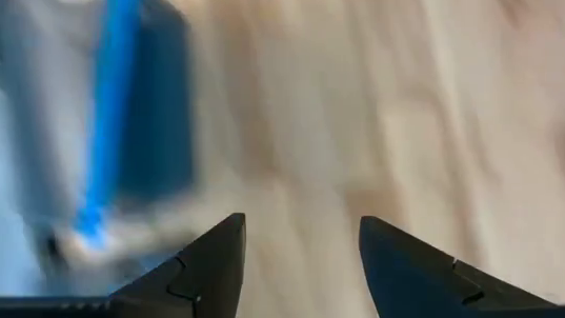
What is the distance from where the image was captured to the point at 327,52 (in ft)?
0.896

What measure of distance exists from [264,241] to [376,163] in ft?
0.374

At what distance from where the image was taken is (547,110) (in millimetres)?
219

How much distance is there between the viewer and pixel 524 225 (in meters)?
0.222

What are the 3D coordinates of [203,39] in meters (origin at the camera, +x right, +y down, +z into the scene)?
(-0.072, -0.109, 0.316)

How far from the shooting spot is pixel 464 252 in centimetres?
23.5

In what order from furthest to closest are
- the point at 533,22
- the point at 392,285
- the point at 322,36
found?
the point at 322,36 → the point at 533,22 → the point at 392,285

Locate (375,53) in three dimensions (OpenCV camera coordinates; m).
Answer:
(0.069, -0.079, 0.260)

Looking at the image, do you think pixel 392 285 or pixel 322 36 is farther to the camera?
pixel 322 36

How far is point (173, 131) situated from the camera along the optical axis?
28.8 cm

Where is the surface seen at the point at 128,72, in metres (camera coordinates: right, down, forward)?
(-0.109, -0.062, 0.243)

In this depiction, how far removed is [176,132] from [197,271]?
240 mm

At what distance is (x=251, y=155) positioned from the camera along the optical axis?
0.296 metres

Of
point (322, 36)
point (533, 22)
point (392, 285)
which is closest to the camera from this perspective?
point (392, 285)

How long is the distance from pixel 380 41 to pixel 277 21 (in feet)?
0.287

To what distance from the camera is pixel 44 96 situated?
1.023ft

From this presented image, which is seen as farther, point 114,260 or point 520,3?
point 114,260

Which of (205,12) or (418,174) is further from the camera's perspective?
(205,12)

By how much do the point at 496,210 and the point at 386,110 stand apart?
3.98 inches

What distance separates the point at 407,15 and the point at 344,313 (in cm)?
23.1

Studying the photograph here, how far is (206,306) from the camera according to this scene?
0.219 ft

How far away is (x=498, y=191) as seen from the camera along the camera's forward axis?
22.8 centimetres

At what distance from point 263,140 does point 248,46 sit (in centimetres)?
8.2
